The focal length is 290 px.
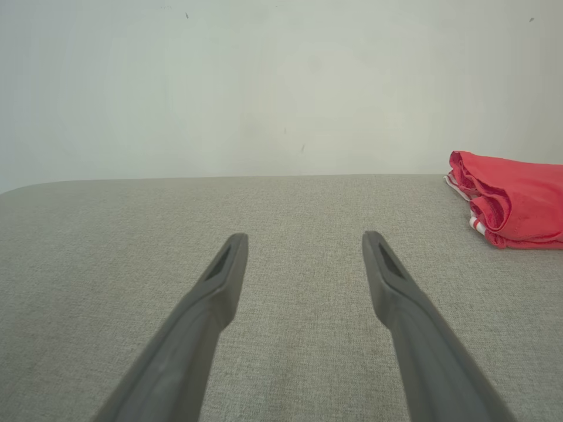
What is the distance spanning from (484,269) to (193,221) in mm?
297

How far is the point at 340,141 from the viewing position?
0.568m

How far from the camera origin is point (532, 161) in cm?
48.5

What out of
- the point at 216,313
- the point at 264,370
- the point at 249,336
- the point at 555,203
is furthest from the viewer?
the point at 555,203

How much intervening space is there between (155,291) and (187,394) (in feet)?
0.677

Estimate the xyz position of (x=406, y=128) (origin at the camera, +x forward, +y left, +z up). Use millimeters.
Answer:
(525, -236, 156)

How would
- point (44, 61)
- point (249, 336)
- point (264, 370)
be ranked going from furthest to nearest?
point (44, 61) → point (249, 336) → point (264, 370)

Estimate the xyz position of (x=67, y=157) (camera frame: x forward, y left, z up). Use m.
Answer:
(0.750, 0.515, 0.128)

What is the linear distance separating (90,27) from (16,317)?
581 millimetres

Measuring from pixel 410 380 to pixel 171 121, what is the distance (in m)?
0.674

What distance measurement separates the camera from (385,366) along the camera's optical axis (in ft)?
0.531

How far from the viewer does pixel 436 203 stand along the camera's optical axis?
1.028ft

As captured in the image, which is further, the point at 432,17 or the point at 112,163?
the point at 112,163

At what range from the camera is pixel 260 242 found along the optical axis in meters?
0.286

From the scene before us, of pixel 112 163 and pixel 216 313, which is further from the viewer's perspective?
pixel 112 163

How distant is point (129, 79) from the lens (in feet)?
2.044

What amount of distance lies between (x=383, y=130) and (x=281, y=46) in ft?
0.777

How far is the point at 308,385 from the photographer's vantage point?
161 millimetres

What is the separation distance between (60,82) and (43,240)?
1.585 ft

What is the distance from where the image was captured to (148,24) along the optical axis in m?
0.568

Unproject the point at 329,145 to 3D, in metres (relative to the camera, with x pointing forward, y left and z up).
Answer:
(0.577, -0.097, 0.132)

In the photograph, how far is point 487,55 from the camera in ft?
1.448

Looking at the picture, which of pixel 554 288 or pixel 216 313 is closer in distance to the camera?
pixel 216 313
